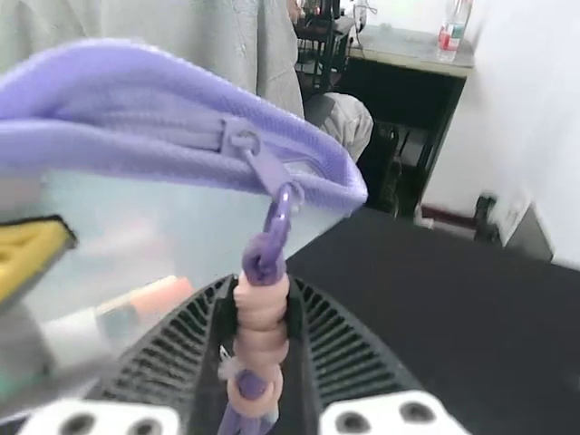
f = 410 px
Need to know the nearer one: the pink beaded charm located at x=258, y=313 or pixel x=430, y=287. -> The pink beaded charm located at x=258, y=313, it seems.
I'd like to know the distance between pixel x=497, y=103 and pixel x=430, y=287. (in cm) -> My estimate is 131.5 cm.
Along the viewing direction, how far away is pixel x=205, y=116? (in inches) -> Roughly 4.4 in from the viewpoint.
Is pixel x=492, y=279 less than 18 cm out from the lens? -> no
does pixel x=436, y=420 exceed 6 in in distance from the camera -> no
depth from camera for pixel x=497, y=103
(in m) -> Estimated at 1.449 m.
